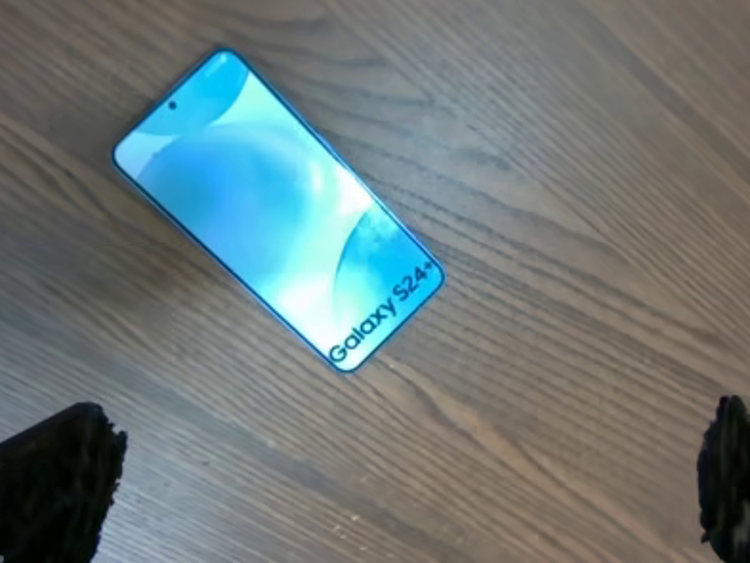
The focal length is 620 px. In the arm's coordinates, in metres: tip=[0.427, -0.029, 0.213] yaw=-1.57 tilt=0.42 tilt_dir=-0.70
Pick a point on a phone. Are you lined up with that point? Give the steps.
Phone: at (277, 233)
Going straight down, the gripper lands at: (293, 230)
Offset right in the image ≈ -0.007 m
Offset up in the image ≈ -0.002 m
Image right, in the arm's axes = (cos(yaw), sin(yaw)) = (cos(-1.57), sin(-1.57)) = (0.001, -1.000)
Image up, in the arm's axes = (-sin(yaw), cos(yaw)) = (1.000, 0.001)
Move = offset right × image right + offset up × image up = -0.007 × (0.001, -1.000) + (-0.002) × (1.000, 0.001) = (-0.002, 0.007) m
Goal = tip + move = (0.427, -0.029) + (-0.002, 0.007) = (0.425, -0.022) m
Length of the move = √((-0.002)² + 0.007²) = 0.007 m
Lined up (within 0.02 m)? 0.007 < 0.02, so yes
